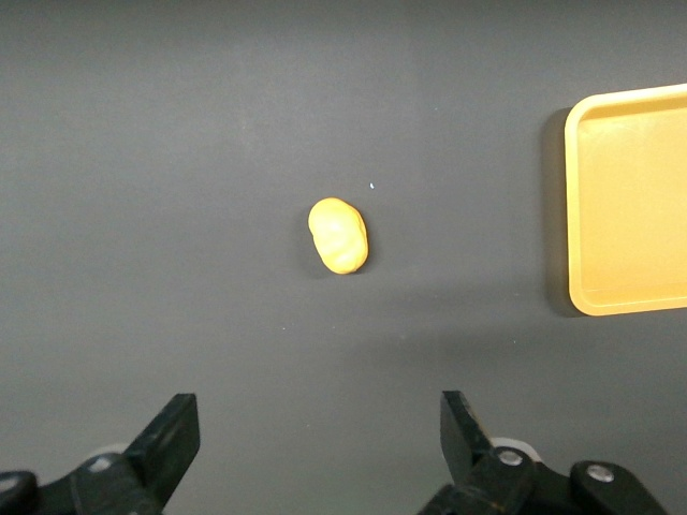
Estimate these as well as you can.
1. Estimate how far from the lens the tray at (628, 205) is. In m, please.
0.511 m
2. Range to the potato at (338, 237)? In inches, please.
18.9 in
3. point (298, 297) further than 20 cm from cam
Yep
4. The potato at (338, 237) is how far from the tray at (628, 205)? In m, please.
0.362 m
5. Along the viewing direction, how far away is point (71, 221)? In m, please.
0.539 m
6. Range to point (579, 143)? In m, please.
0.502 m
